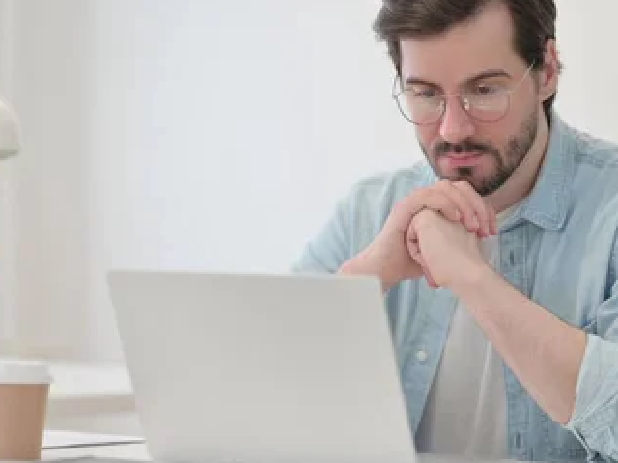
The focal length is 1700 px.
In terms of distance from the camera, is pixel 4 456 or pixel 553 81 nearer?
pixel 4 456

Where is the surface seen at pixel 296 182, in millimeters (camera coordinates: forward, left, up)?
(4249, 31, 123)

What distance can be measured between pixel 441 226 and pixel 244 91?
2.60 metres

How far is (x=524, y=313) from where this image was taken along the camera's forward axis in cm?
167

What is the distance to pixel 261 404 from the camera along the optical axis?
146 cm

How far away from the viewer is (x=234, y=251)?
4.32 metres

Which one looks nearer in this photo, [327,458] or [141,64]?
[327,458]

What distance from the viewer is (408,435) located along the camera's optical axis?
1410 millimetres

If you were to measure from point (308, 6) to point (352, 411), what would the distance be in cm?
289

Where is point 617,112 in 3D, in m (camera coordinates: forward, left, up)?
(3.84, -0.69, 0.27)

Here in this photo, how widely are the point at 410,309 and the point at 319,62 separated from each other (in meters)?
2.28

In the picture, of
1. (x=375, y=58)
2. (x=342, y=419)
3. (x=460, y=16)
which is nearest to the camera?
(x=342, y=419)

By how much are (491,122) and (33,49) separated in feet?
9.13

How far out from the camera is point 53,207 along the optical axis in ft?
14.8

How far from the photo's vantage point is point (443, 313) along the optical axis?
1.96 m

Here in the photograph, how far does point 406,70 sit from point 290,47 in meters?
2.36

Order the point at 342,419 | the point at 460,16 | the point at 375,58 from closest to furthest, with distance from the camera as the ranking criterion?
the point at 342,419, the point at 460,16, the point at 375,58

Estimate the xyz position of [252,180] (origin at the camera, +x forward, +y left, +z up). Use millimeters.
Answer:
(4313, 145, 130)

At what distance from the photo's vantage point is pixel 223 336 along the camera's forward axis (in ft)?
4.76

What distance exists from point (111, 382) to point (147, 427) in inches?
38.4

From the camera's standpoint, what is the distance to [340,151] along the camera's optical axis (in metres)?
4.18

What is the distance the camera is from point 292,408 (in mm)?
1449

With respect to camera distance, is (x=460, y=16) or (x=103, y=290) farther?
(x=103, y=290)
